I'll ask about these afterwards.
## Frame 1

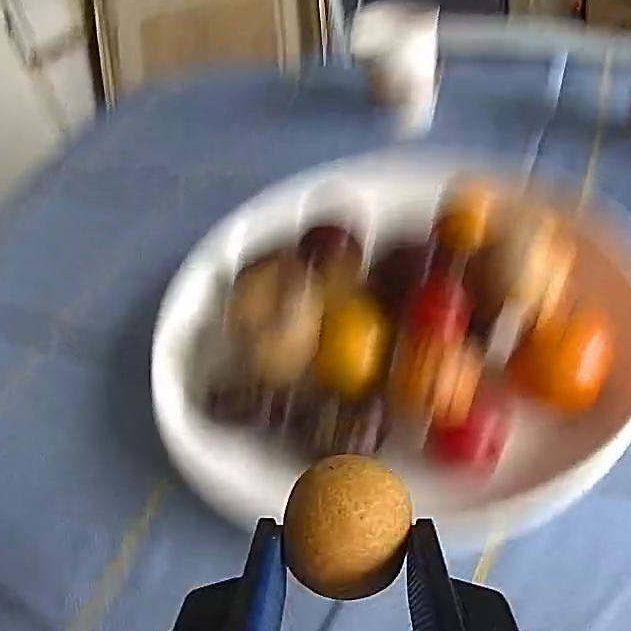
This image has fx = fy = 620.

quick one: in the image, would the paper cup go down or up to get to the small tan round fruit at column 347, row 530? down
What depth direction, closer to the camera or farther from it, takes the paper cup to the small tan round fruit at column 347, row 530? closer
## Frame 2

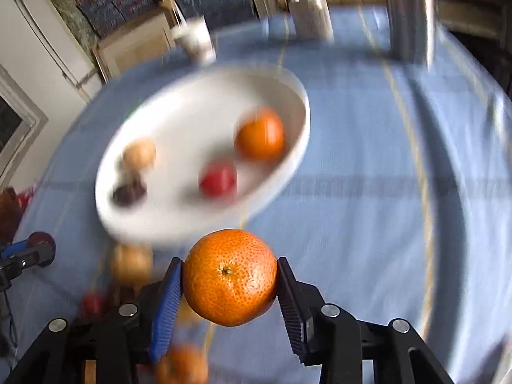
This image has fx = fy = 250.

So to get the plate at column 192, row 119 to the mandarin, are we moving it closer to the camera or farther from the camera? closer
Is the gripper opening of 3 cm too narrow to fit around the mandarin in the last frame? yes
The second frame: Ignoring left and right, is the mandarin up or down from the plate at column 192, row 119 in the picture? down
